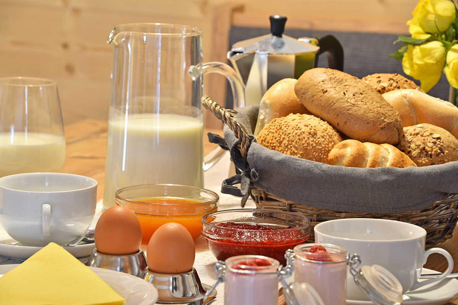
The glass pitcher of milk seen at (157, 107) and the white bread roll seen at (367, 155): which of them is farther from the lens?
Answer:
The glass pitcher of milk.
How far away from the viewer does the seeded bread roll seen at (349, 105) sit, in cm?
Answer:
About 83.2 centimeters.
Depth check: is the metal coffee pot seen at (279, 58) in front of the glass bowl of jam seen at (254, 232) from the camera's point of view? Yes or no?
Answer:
No.
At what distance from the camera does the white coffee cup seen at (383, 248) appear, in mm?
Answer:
About 631 millimeters.
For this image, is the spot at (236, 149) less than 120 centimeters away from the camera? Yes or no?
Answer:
Yes.
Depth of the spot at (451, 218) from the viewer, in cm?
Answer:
About 79.0 centimeters.
